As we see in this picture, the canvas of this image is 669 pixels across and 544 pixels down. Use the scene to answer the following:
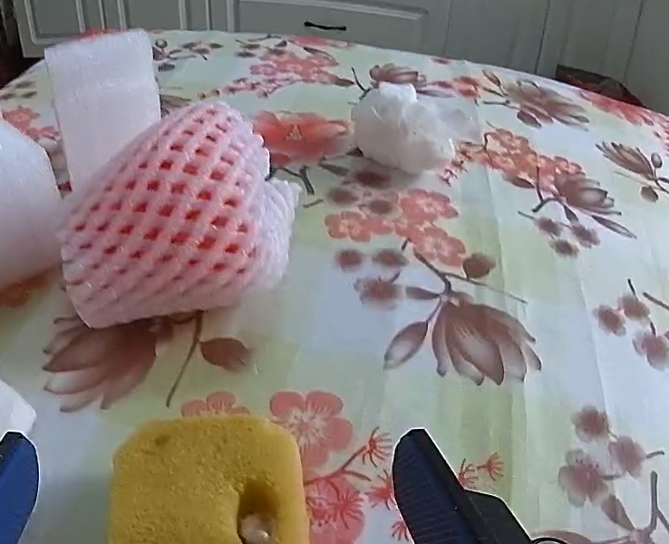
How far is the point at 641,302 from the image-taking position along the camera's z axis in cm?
25.9

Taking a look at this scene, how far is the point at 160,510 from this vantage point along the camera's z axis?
0.431 feet

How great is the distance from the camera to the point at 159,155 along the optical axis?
0.188 m

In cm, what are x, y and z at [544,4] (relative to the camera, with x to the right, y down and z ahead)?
(64.9, -77.1, 143.0)

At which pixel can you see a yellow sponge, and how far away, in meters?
(202, 534), 0.128 meters

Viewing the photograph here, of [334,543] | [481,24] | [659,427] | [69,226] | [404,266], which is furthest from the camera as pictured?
[481,24]

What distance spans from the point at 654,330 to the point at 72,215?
0.266 meters

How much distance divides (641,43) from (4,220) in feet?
5.654

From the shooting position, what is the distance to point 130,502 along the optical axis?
0.132 meters

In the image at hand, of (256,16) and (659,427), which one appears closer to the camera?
(659,427)

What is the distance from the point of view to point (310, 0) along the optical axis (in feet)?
5.052

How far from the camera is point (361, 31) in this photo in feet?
5.207

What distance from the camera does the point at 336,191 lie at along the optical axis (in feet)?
0.976

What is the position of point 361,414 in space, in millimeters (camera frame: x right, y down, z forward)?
(11, 50, 196)

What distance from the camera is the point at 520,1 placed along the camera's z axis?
144.0 centimetres

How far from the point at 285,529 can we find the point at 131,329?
0.117m

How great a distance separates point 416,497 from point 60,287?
19.1 centimetres

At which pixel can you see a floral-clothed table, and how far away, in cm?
(619, 335), 24.0 cm

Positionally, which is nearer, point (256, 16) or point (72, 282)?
point (72, 282)
